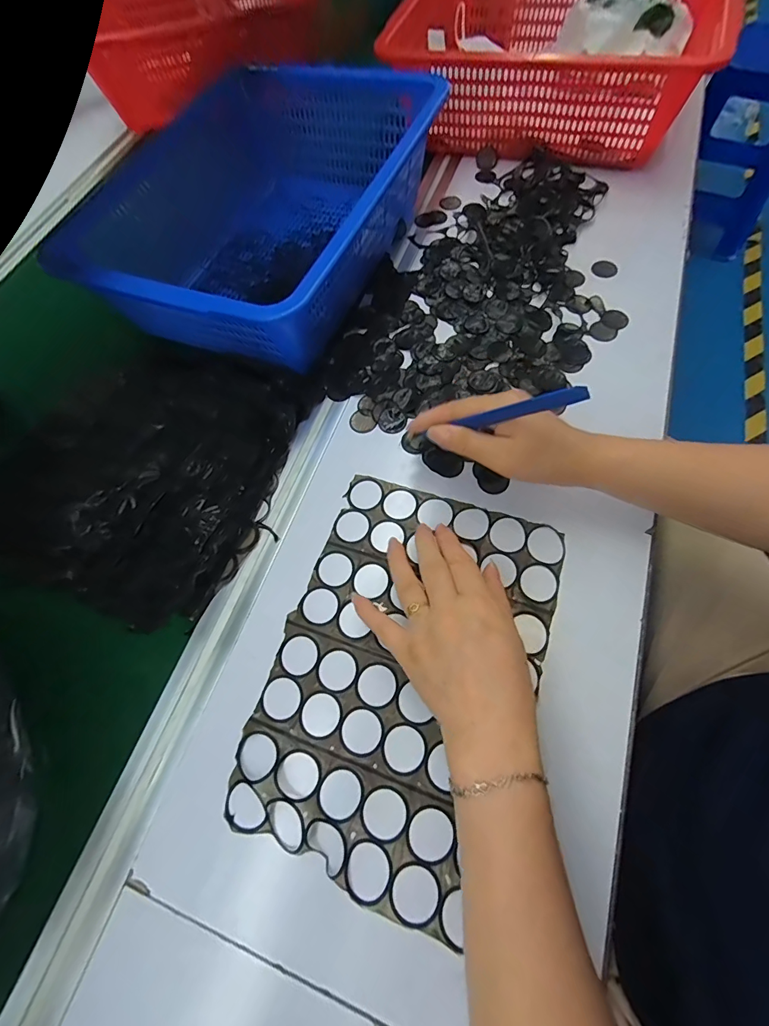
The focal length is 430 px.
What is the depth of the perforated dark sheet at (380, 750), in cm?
33.0
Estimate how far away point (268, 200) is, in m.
0.430
